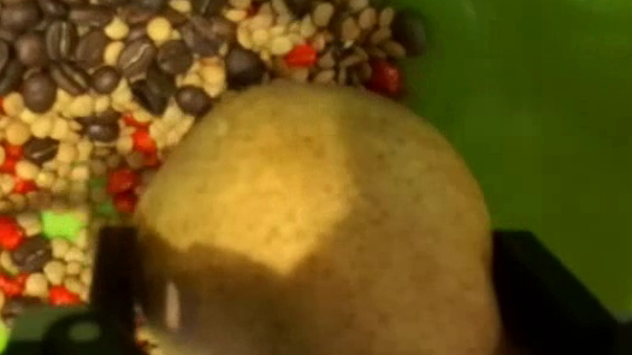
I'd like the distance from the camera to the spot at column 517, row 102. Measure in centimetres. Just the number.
20.2
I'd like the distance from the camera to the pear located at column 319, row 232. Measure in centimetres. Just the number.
14.6
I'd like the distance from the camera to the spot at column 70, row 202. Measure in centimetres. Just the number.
21.4
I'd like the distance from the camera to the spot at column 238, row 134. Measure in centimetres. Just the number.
15.9
